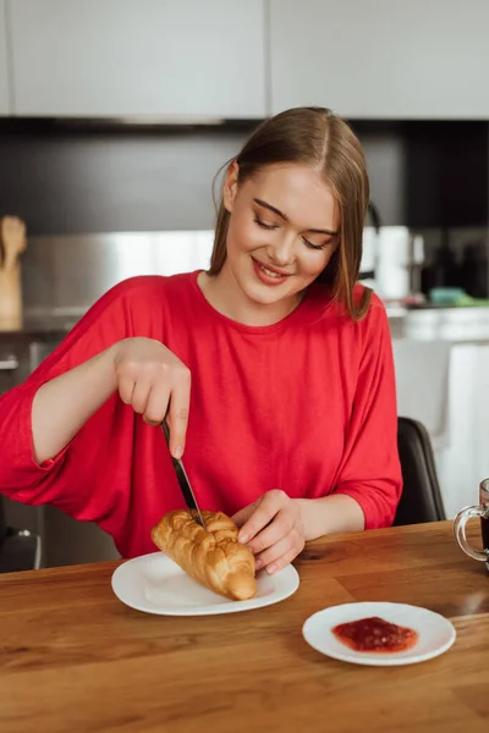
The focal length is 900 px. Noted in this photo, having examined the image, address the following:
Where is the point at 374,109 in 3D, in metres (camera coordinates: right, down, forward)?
(0.49, -0.96, 3.34)

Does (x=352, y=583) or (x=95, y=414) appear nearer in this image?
(x=352, y=583)

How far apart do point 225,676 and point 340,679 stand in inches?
3.9

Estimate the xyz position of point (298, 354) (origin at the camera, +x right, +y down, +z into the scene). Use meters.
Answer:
(0.09, -0.02, 1.54)

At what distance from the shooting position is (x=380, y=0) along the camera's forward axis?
327 cm

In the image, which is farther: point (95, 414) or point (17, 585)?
point (95, 414)

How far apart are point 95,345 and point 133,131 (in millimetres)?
2184

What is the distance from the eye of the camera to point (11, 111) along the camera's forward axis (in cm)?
305

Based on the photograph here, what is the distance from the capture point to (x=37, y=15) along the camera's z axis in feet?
9.84

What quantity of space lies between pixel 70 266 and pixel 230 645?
9.04ft

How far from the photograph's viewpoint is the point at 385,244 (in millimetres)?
3711

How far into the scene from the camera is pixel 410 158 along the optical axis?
372 centimetres

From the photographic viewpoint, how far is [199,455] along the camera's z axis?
4.75 feet

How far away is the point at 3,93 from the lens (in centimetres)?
303

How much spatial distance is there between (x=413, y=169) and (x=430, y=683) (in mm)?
3211

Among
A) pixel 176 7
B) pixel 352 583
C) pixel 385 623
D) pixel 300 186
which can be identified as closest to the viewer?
pixel 385 623

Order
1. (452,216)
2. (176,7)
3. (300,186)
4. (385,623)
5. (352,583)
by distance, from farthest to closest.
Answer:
1. (452,216)
2. (176,7)
3. (300,186)
4. (352,583)
5. (385,623)

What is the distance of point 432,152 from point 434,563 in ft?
9.65

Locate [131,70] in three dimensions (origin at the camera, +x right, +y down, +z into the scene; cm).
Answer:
(-39, -103, 310)

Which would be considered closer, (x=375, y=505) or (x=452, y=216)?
(x=375, y=505)

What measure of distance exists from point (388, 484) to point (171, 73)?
2.14 meters

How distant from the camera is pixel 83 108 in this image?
3.09 metres

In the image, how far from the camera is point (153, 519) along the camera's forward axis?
4.77 feet
